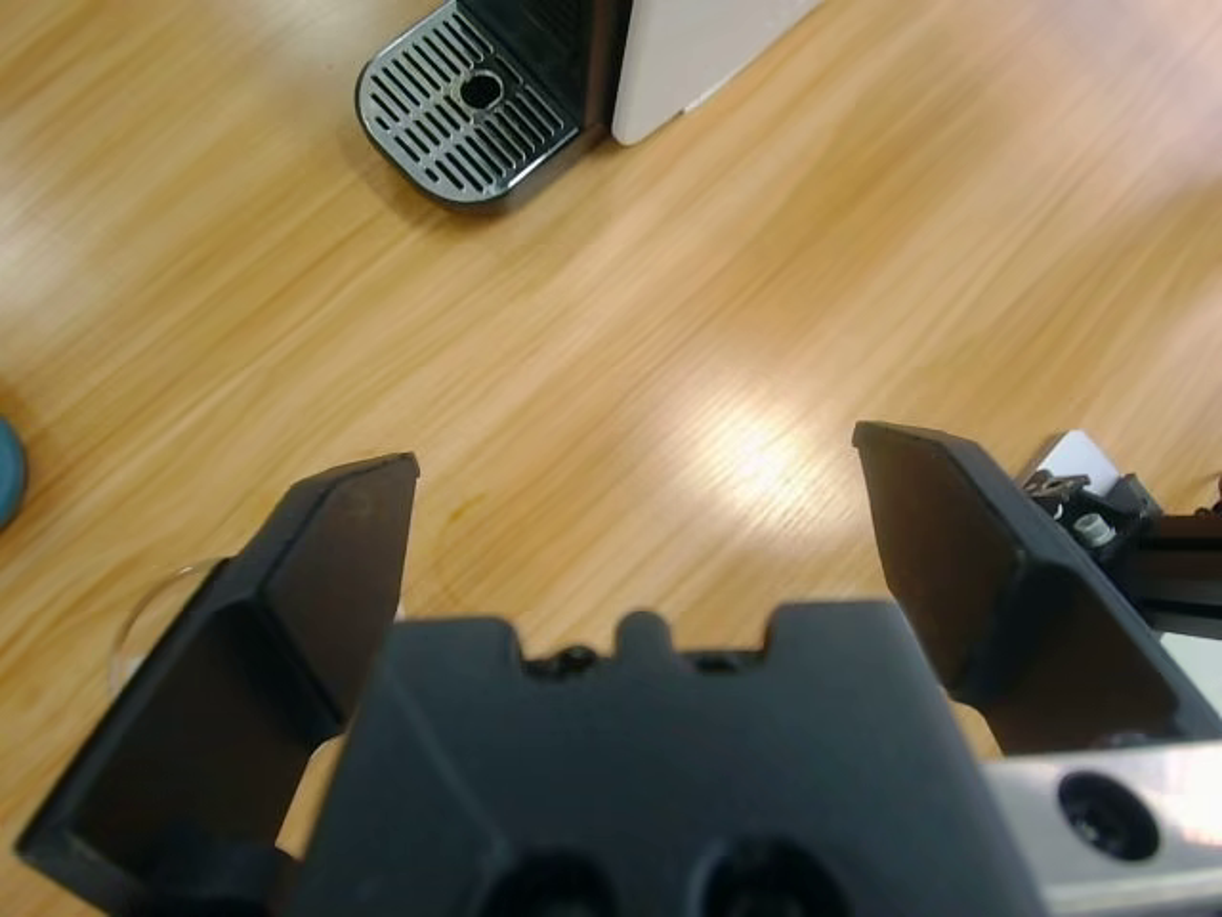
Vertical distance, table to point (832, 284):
0.0 centimeters
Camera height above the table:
27.3 centimeters
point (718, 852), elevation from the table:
23.3 centimeters
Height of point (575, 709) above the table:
22.2 centimeters
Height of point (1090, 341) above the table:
0.0 centimeters
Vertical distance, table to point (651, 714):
22.4 centimeters
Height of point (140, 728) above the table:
20.6 centimeters
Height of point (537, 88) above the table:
2.5 centimeters
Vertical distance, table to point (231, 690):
19.3 centimeters
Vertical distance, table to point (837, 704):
22.7 centimeters
